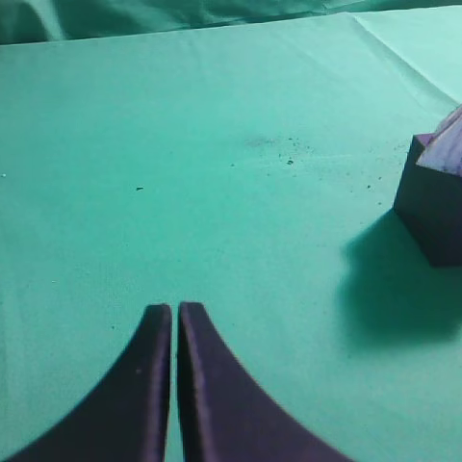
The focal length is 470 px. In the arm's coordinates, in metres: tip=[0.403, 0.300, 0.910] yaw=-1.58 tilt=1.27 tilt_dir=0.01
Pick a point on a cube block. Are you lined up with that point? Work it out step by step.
Cube block: pixel (439, 213)
Where the gripper would land if lowered straight down: below the image
Offset right in the image ≈ 0.160 m
Offset up in the image ≈ 0.160 m
Image right, in the arm's axes = (cos(yaw), sin(yaw)) = (cos(-1.58), sin(-1.58)) = (-0.009, -1.000)
Image up, in the arm's axes = (-sin(yaw), cos(yaw)) = (1.000, -0.009)
Move = offset right * image right + offset up * image up = 0.160 * (-0.009, -1.000) + 0.160 * (1.000, -0.009) = (0.159, -0.161) m
Goal = tip + move = (0.403, 0.300) + (0.159, -0.161) = (0.562, 0.139) m
Length of the move = sqrt(0.159^2 + (-0.161)^2) = 0.226 m
Lined up (within 0.02 m)? 0.226 >= 0.02, so no
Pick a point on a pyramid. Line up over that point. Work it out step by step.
Pyramid: pixel (458, 144)
Where the gripper would land if lowered straight down: below the image
Offset right in the image ≈ 0.160 m
Offset up in the image ≈ 0.165 m
Image right, in the arm's axes = (cos(yaw), sin(yaw)) = (cos(-1.58), sin(-1.58)) = (-0.009, -1.000)
Image up, in the arm's axes = (-sin(yaw), cos(yaw)) = (1.000, -0.009)
Move = offset right * image right + offset up * image up = 0.160 * (-0.009, -1.000) + 0.165 * (1.000, -0.009) = (0.164, -0.161) m
Goal = tip + move = (0.403, 0.300) + (0.164, -0.161) = (0.567, 0.139) m
Length of the move = sqrt(0.164^2 + (-0.161)^2) = 0.230 m
Lined up before the move (within 0.02 m)? 0.230 >= 0.02, so no
